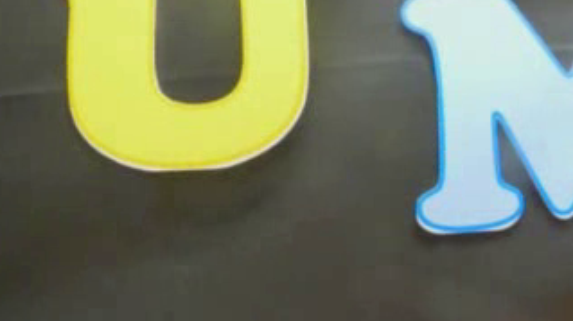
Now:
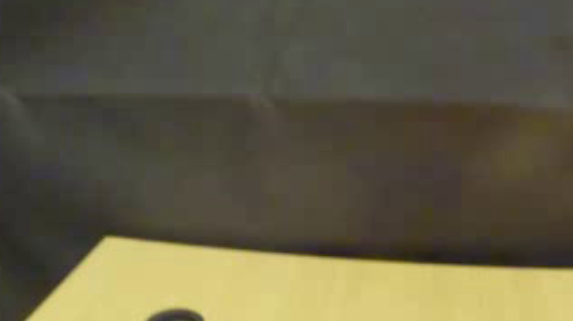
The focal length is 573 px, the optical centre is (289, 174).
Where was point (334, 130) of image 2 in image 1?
out of view
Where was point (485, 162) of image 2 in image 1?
out of view
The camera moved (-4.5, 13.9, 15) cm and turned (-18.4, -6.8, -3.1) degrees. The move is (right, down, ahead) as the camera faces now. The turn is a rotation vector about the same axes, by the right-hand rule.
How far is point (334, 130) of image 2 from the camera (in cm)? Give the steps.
In image 1: out of view, so can't triangulate
Depth: about 58.3 cm
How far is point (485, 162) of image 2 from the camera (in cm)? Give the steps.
In image 1: out of view, so can't triangulate
Depth: about 56.1 cm
